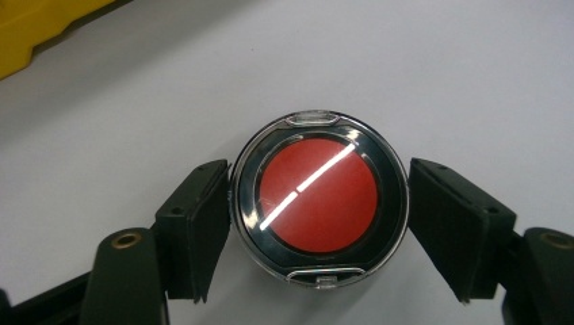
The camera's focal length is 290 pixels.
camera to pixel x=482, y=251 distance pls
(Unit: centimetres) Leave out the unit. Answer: 6.5
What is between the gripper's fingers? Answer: A round compact with a clear lid and a red center is between the fingers.
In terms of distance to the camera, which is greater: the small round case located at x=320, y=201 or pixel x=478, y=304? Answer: pixel x=478, y=304
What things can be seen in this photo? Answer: A round compact with a red center, two black gripper fingers, a pale flat surface and part of a yellow object.
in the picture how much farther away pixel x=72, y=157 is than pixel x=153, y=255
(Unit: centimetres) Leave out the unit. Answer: 7.7
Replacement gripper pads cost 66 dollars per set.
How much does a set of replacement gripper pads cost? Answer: 66 dollars
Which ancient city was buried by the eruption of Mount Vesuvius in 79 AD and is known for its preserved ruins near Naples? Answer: Pompeii
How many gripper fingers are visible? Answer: Two
